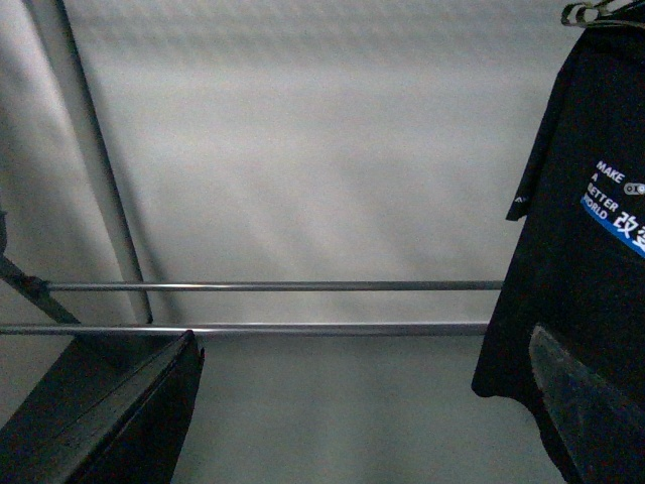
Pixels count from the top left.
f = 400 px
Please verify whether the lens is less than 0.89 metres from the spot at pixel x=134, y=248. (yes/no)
no
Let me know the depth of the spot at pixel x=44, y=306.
approximately 117.7 centimetres
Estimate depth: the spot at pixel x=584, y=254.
approximately 66.2 centimetres
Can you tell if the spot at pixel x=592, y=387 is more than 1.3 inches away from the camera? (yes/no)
yes
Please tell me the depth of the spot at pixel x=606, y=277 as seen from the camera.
approximately 62.5 centimetres
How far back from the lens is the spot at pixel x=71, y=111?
approximately 121.7 centimetres
